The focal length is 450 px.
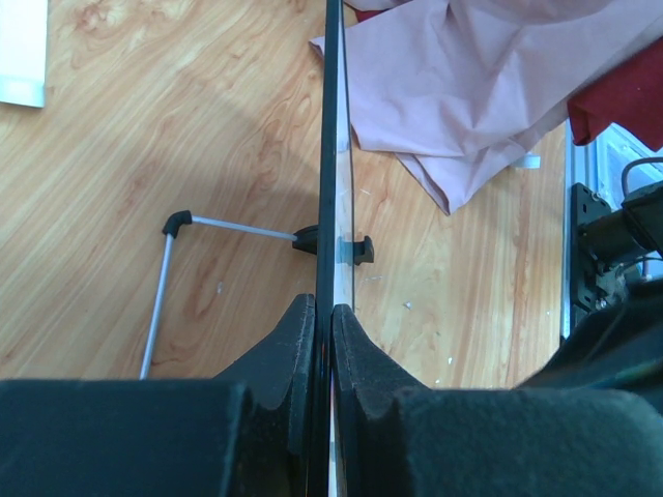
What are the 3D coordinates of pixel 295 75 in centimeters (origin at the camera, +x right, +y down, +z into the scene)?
(-3.7, -17.8, 45.9)

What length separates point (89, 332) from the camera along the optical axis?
0.279m

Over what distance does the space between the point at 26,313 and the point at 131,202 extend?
0.101 metres

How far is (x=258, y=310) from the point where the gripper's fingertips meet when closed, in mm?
199

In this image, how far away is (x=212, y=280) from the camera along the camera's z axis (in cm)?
33.1

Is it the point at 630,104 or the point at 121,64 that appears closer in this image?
the point at 121,64

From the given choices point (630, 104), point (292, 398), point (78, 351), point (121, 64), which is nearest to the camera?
point (292, 398)

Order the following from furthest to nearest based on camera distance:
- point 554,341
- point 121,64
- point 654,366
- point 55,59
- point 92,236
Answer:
point 554,341 > point 121,64 > point 55,59 > point 92,236 > point 654,366

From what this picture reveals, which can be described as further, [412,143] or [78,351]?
[412,143]

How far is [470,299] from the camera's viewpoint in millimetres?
449

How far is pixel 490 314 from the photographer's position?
1.489ft

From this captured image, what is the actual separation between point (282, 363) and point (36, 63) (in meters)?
0.341

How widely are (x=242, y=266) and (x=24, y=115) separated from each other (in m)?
0.189

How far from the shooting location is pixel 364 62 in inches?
19.48

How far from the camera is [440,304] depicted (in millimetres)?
427

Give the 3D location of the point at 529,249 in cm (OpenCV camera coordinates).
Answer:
(23.3, 0.1, 52.7)

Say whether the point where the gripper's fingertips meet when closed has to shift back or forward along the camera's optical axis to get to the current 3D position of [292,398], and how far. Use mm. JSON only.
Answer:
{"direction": "back", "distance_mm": 77}

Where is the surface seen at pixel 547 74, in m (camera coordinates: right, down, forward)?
(0.203, -0.165, 0.423)

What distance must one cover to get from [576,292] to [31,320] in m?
0.538

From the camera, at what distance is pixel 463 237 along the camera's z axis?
481 mm

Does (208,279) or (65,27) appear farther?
(65,27)

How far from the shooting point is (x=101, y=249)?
302 millimetres

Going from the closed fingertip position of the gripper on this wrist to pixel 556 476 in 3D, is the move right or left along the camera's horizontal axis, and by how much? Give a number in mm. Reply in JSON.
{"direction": "right", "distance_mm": 18}

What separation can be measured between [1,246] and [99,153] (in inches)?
3.73

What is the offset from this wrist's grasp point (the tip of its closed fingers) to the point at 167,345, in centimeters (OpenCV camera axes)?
(-10.8, 4.5, 14.9)

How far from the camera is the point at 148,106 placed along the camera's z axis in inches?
14.33

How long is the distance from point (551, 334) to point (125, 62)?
1.624ft
